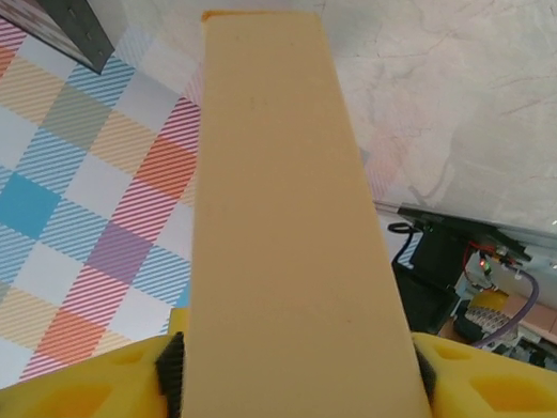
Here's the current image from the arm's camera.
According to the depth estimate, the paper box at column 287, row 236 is 8.8 cm from the camera.
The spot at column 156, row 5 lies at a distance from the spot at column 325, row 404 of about 32.1 cm.
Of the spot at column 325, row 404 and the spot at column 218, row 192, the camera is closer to the spot at column 325, row 404.
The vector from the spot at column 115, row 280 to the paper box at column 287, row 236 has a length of 73.4 cm.
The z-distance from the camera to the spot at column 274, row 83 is 11.5 cm.
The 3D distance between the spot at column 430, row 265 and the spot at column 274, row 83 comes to 43.7 cm.
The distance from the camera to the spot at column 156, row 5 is 31.2 cm.
